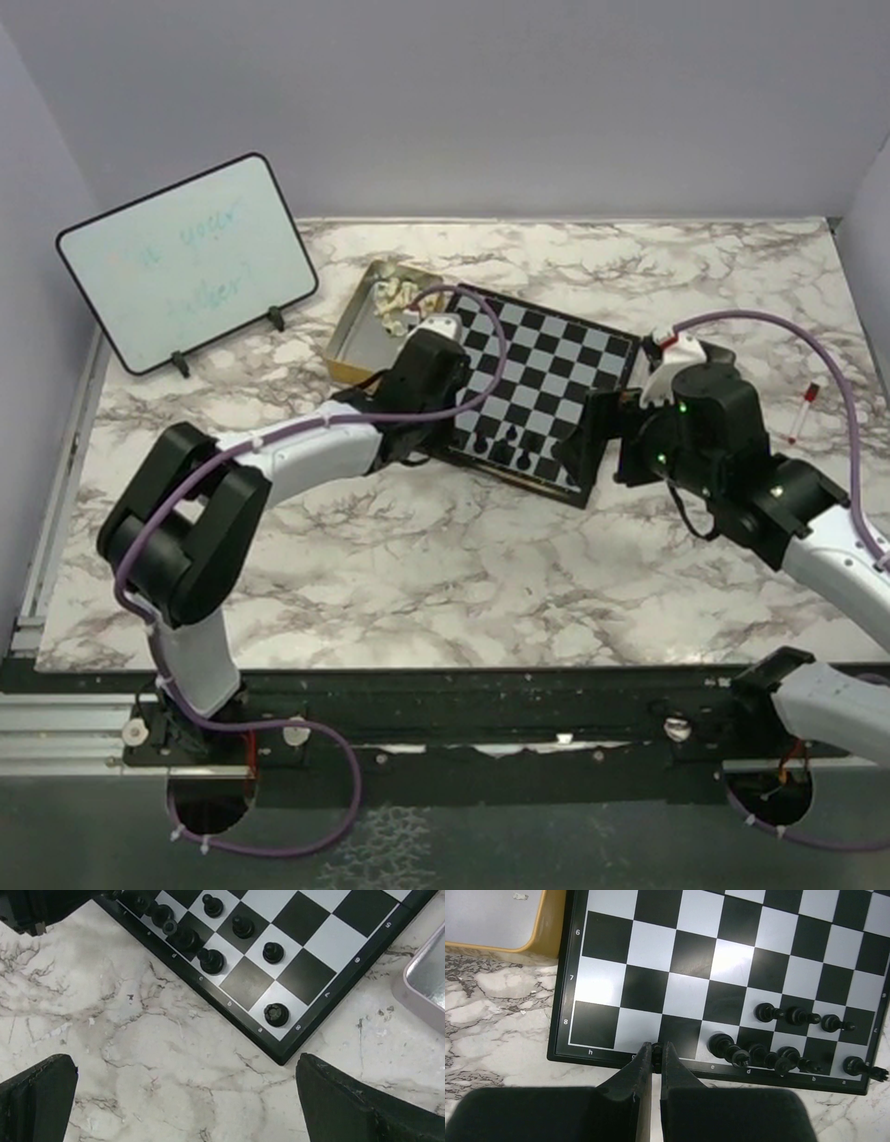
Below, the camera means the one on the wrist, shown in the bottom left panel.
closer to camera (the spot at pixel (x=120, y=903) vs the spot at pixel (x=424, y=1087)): The spot at pixel (x=424, y=1087)
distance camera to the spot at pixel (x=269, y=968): 295 mm
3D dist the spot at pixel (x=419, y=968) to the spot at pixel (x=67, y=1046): 305 mm
